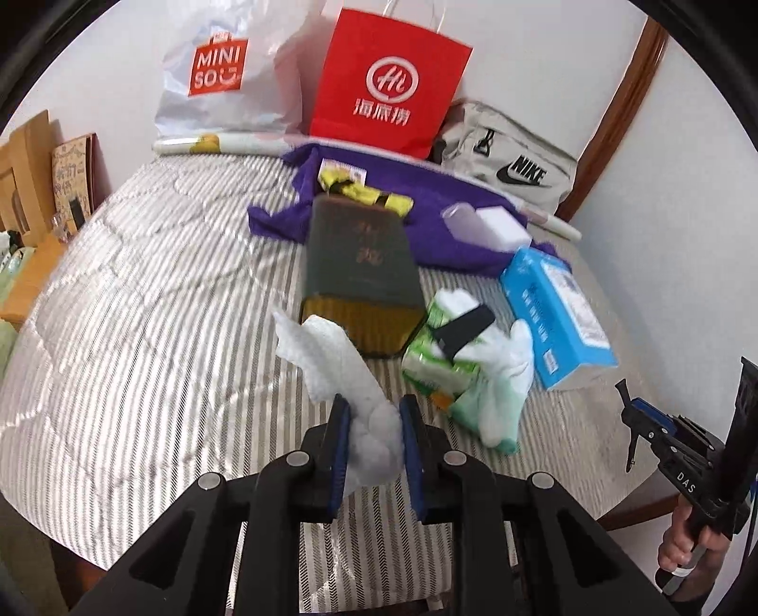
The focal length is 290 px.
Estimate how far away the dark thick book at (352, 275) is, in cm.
18.8
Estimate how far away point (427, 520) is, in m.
0.062
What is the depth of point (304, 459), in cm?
7.3
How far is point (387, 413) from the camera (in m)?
0.117
